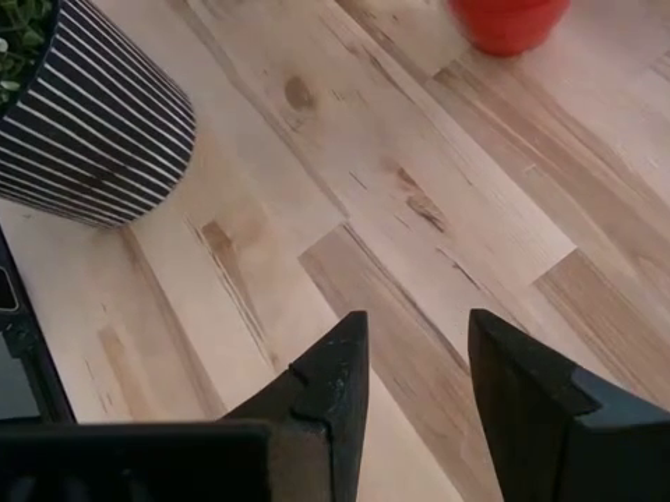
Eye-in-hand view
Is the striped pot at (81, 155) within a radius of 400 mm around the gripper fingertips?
yes
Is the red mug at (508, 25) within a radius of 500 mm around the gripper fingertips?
yes
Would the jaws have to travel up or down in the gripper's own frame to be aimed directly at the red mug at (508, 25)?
up
